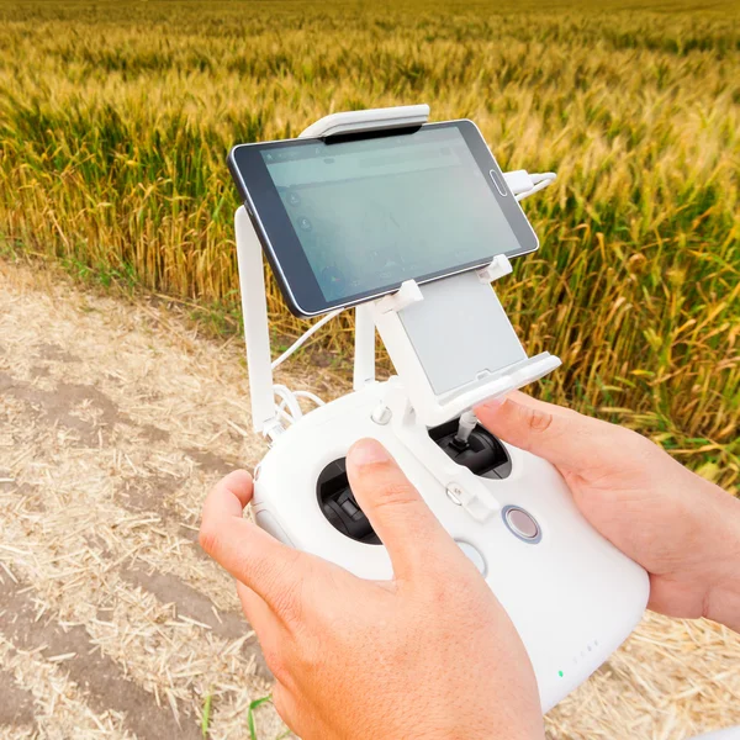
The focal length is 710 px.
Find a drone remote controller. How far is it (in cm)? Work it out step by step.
Location: (443, 456)
Edges: (241, 210), (601, 664)
Size in the image = sqrt((601 - 241)^2 + (664 - 210)^2) = 579 px
True size: about 25.2 cm
Depth = focal length * true size / size in the image = 710 * 25.2 / 579 = 30.9 cm
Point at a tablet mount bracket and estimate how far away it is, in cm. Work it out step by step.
Location: (412, 331)
Edges: (301, 135), (497, 508)
Size in the image = sqrt((497 - 301)^2 + (508 - 135)^2) = 421 px
True size: about 18.1 cm
Depth = focal length * true size / size in the image = 710 * 18.1 / 421 = 30.5 cm
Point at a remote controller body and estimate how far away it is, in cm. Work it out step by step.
Location: (507, 544)
Edges: (278, 437), (637, 622)
Size in the image = sqrt((637 - 278)^2 + (622 - 437)^2) = 404 px
True size: about 17.5 cm
Depth = focal length * true size / size in the image = 710 * 17.5 / 404 = 30.8 cm
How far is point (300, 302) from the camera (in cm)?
27.6
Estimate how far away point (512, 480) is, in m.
0.338
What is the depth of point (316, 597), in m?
0.252
